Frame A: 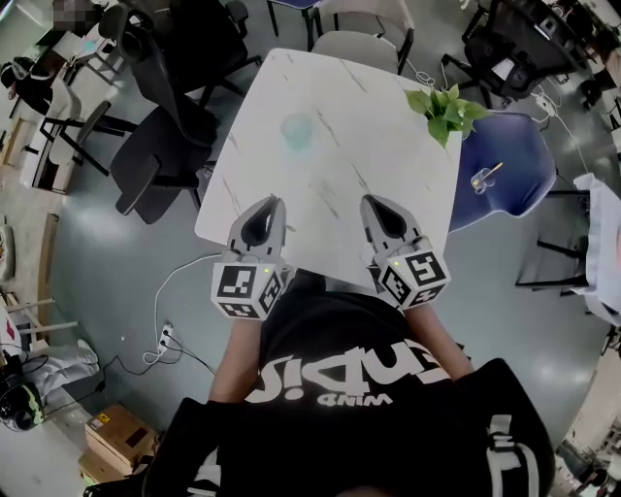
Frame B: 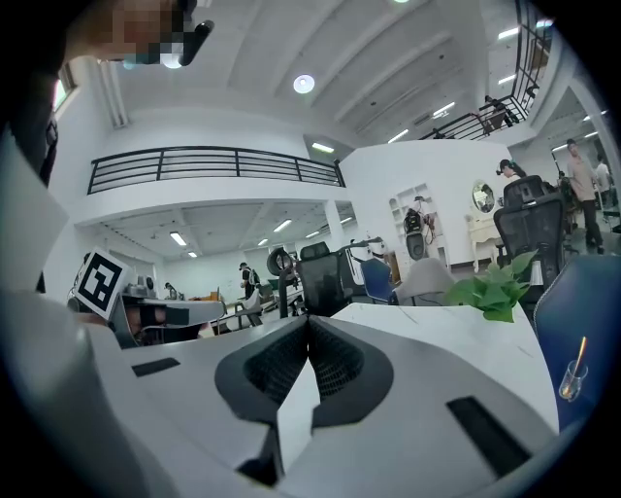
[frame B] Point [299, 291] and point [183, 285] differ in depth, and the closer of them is point [299, 291].
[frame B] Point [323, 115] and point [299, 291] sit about 19.7ft from each other.
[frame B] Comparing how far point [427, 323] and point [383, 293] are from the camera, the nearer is point [427, 323].
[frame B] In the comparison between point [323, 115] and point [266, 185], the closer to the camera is point [266, 185].
